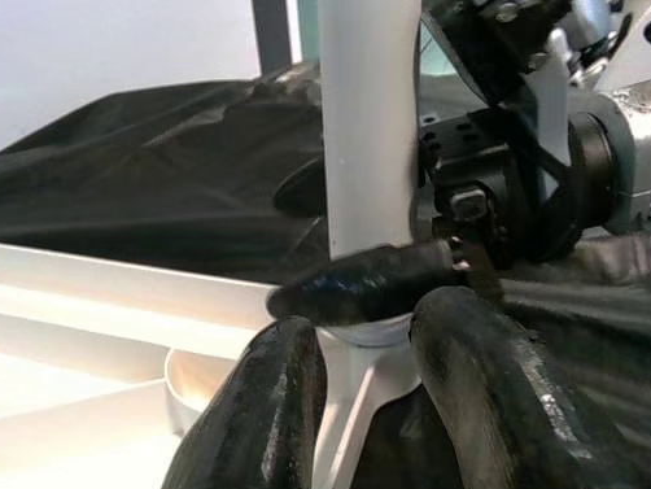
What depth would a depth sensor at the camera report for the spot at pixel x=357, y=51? 18.1cm
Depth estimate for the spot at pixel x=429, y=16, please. 17.4cm
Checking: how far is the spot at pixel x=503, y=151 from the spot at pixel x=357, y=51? 6.6cm
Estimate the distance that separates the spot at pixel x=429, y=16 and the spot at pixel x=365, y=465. 16.7cm
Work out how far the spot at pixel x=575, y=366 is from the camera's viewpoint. 24.3cm
